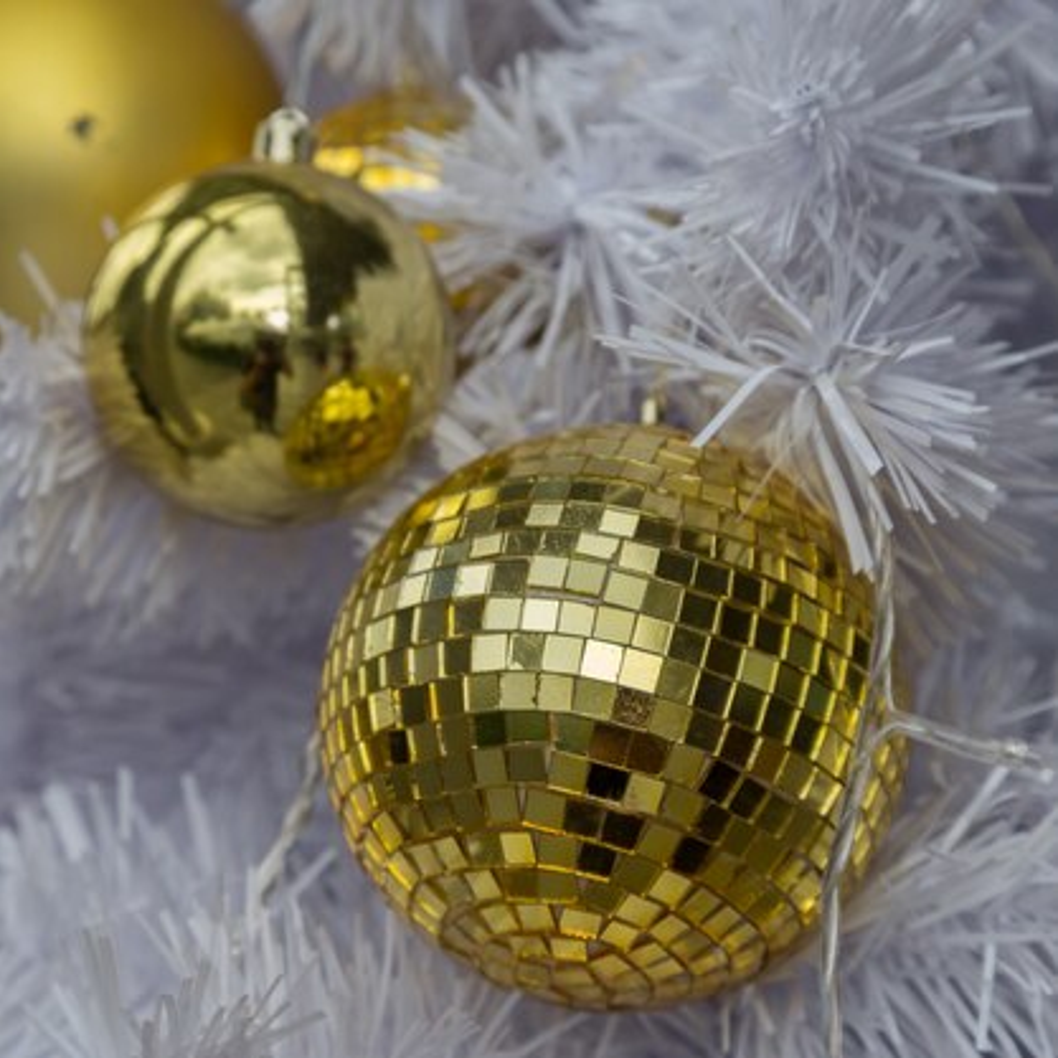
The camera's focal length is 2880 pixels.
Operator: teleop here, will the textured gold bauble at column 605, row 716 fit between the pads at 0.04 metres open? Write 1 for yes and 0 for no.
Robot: 0
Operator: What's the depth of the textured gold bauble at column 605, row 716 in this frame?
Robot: 0.390 metres.
